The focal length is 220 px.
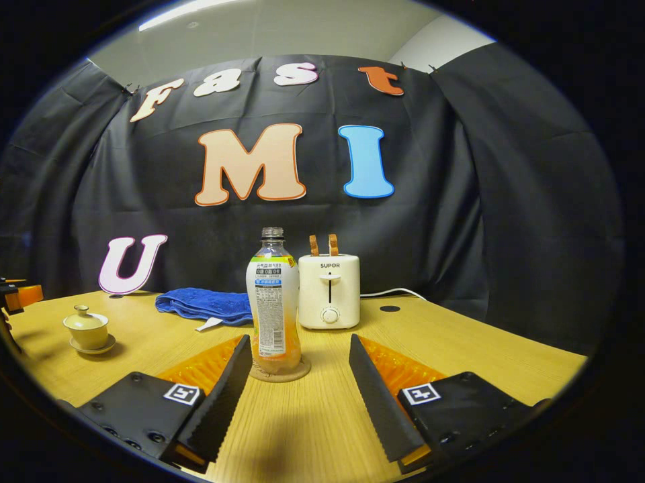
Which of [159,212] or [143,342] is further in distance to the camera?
[159,212]

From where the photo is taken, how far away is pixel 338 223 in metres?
0.68

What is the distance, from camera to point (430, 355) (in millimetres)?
266

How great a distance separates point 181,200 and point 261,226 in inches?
13.30

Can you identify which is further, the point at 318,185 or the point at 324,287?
the point at 318,185

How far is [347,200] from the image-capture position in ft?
2.22

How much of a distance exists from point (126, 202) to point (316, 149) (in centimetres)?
85.2

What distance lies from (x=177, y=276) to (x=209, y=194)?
37.8cm

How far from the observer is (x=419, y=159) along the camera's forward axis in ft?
2.19

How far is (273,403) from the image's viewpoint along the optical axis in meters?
0.17

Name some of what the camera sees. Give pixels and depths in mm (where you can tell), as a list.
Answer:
- small round cork-coloured coaster (299,371): 245 mm
- light wooden table (478,349)

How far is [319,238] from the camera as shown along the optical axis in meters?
0.68

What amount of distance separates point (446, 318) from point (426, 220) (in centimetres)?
37.4

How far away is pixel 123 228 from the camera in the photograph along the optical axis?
0.64 metres

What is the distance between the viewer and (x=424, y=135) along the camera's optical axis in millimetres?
669

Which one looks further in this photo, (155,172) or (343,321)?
(155,172)

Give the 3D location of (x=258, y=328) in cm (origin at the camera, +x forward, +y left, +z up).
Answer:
(23.1, 7.5, -11.9)

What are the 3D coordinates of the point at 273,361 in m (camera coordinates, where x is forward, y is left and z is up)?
(0.228, 0.059, -0.172)
